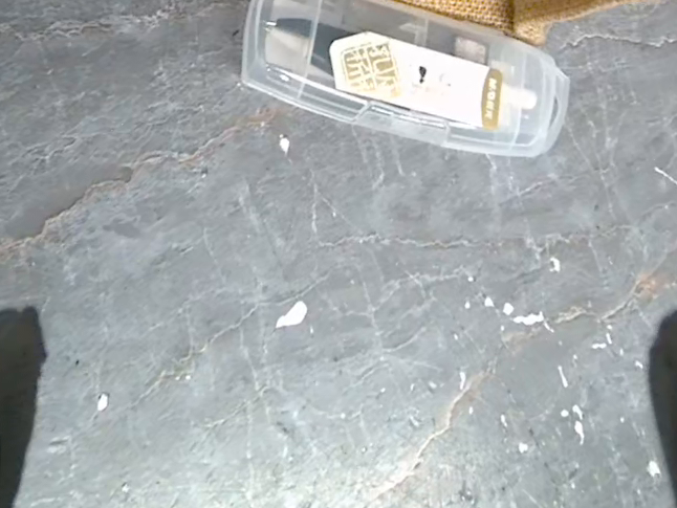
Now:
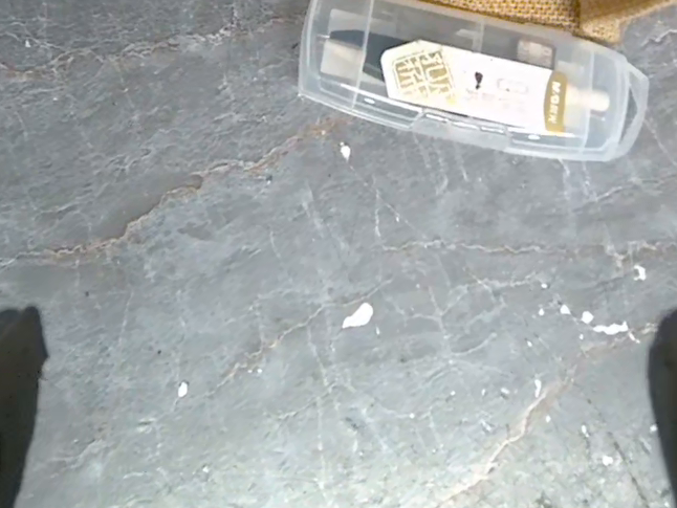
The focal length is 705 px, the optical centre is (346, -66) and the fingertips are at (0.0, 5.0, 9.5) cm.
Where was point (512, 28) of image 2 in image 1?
[451, 25]
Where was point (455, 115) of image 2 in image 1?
[399, 108]
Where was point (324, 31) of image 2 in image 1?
[268, 19]
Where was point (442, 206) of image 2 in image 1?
[378, 200]
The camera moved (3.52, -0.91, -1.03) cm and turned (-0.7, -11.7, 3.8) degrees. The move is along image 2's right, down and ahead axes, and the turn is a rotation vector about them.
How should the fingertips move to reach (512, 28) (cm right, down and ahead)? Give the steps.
Match in image 1: (451, 25)
Lens distortion: small
With the camera's turn undone = (451, 25) rotated by (0.7, 11.7, -3.8) degrees = (611, 8)
Shift in x = 611 - 512 = 99 px
Pixels from centre = 611 - 346 = 265 px
Depth = (focal length × move right - pixels from centre × move ahead) / shift = (705 × 3.52 - 265 × (-1.03)) / 99 = (2481.6 - (-272.95)) / 99 = 2754.55 / 99 = 27.8 cm
Right of the camera ≈ 6.6 cm
Down from the camera ≈ 3.5 cm
Offset = (right, down, depth) - fingertips = (6.6, 3.5, 27.8) - (0.0, 5.0, 9.5) = (6.6, -1.5, 18.3) cm
Would the fingertips close on that exact spot? no
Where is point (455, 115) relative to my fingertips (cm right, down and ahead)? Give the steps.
Match in image 1: (399, 108)
Lens distortion: small
With the camera's turn undone = (399, 108) rotated by (0.7, 11.7, -3.8) degrees = (559, 97)
Shift in x = 559 - 455 = 104 px
Pixels from centre = 559 - 346 = 213 px
Depth = (focal length × move right - pixels from centre × move ahead) / shift = (705 × 3.52 - 213 × (-1.03)) / 104 = (2481.6 - (-219.39)) / 104 = 2700.99 / 104 = 26.0 cm
Right of the camera ≈ 4.0 cm
Down from the camera ≈ 6.2 cm
Offset = (right, down, depth) - fingertips = (4.0, 6.2, 26.0) - (0.0, 5.0, 9.5) = (4.0, 1.2, 16.5) cm
Would the fingertips close on that exact spot? no
